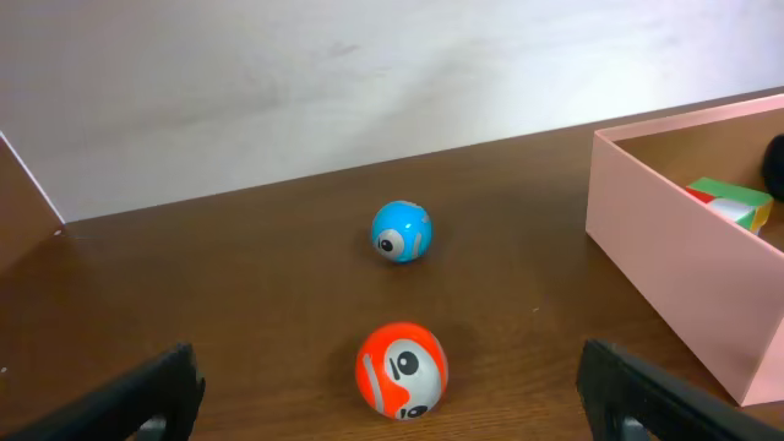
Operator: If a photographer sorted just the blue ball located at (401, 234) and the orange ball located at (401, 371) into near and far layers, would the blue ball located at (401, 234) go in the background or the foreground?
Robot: the background
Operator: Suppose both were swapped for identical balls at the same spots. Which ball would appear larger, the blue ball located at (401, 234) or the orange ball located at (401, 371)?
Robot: the orange ball
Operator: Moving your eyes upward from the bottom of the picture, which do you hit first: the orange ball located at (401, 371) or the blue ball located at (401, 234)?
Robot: the orange ball
